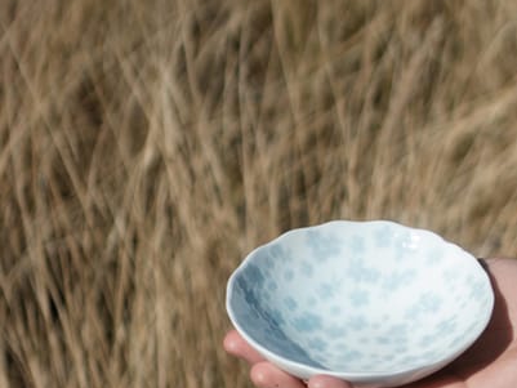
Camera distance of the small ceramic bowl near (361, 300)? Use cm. 87.9 centimetres.
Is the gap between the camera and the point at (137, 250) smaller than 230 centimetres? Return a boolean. True
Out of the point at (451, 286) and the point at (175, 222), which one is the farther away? The point at (175, 222).
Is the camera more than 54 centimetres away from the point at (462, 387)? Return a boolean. True
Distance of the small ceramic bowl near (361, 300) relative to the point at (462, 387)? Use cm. 9.1 centimetres.
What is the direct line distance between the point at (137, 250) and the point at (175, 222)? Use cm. 3.0 centimetres.
